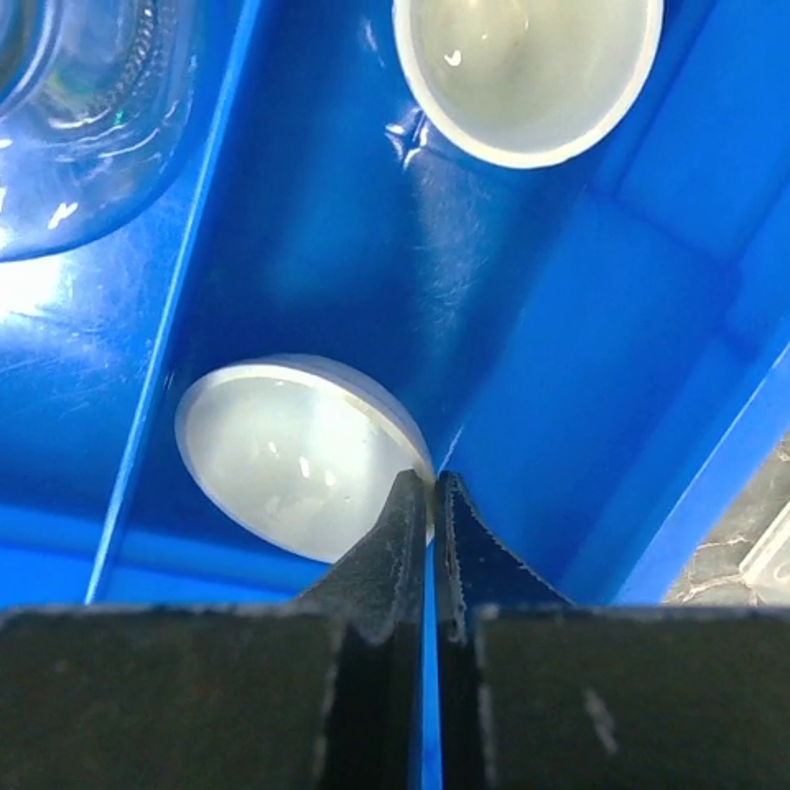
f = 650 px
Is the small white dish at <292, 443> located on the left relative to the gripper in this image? yes
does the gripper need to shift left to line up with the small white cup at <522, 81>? no
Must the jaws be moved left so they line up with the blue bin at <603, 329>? no
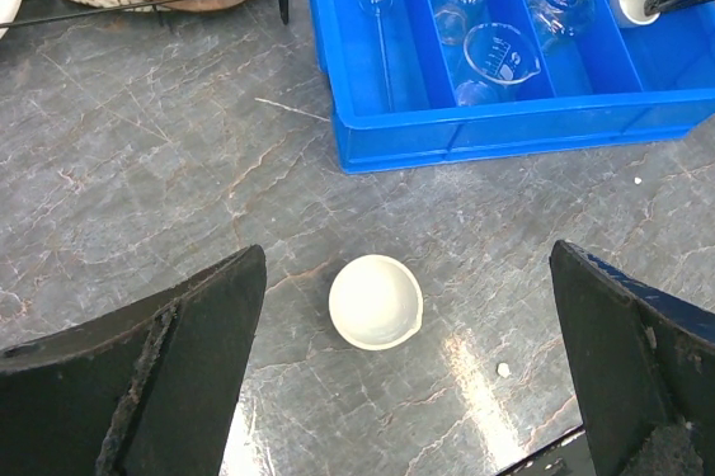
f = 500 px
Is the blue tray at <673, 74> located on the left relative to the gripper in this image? no
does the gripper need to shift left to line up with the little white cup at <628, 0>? no
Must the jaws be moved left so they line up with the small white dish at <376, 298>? yes
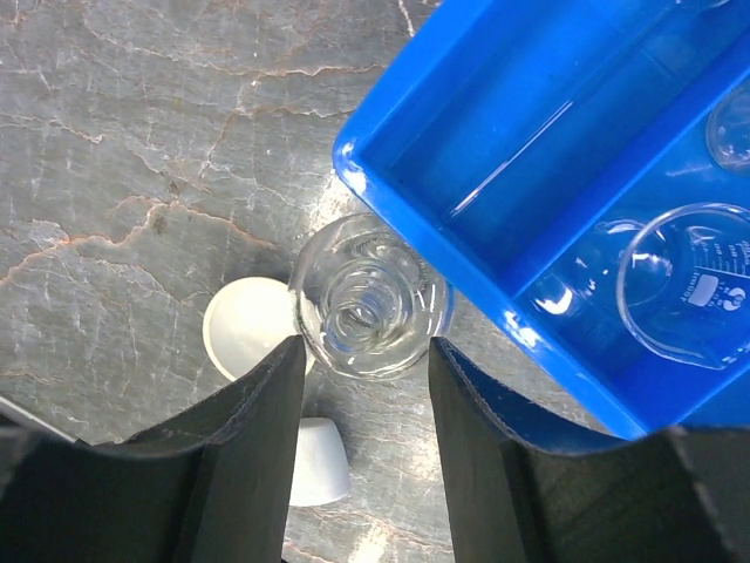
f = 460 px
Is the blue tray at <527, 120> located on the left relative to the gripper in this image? no
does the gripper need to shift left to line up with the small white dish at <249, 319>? yes
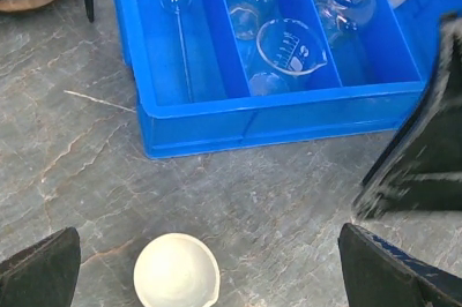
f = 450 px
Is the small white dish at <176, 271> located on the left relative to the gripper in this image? yes
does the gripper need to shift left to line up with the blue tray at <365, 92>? no
